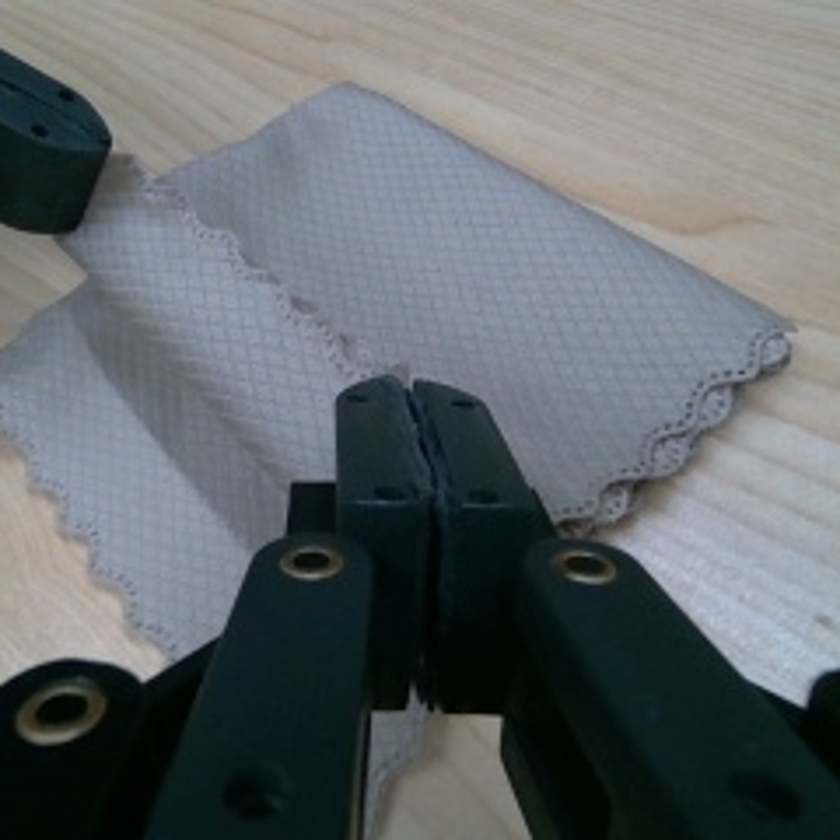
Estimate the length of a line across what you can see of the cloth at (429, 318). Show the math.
Real size: about 13.9 cm
Endpoints: (24, 454), (652, 245)
Apparent size = sqrt((652 - 24)^2 + (454 - 245)^2) = 662 px
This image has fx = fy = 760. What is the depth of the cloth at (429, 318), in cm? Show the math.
Distance = focal length * real size / apparent size = 760 * 13.9 / 662 = 16.0 cm
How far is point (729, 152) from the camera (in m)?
0.174
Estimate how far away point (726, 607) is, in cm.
12.2
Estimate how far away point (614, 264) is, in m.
0.150
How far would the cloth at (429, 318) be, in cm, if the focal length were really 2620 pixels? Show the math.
Distance = focal length * real size / apparent size = 2620 * 13.9 / 662 = 55.0 cm
